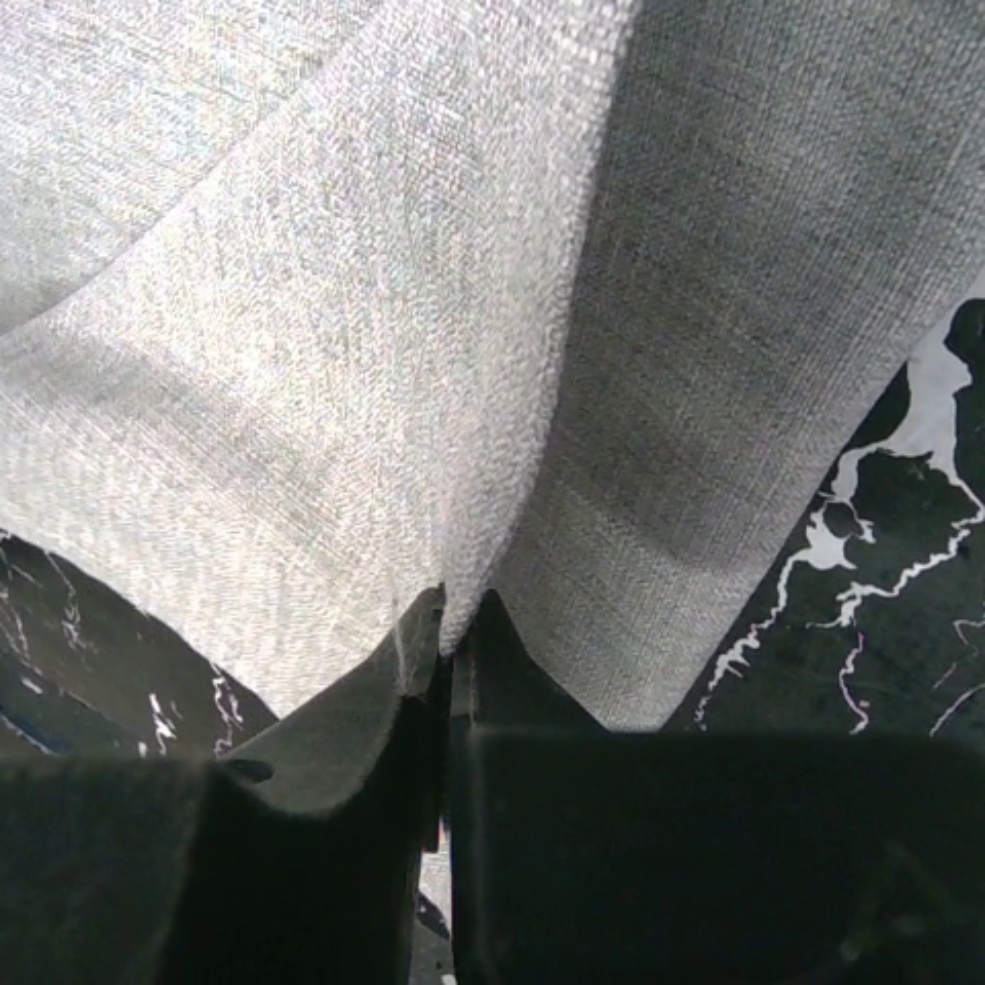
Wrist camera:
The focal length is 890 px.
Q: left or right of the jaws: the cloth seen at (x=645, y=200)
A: I'm going with right.
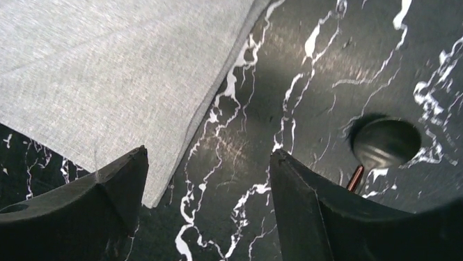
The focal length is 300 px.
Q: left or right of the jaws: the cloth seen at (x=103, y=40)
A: I'm going with left.
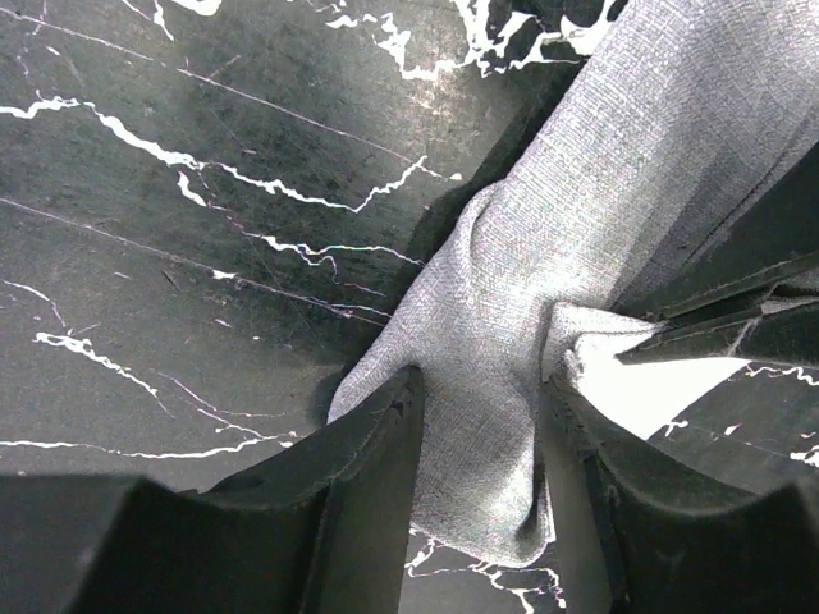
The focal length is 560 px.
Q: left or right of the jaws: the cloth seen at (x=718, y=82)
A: I'm going with right.
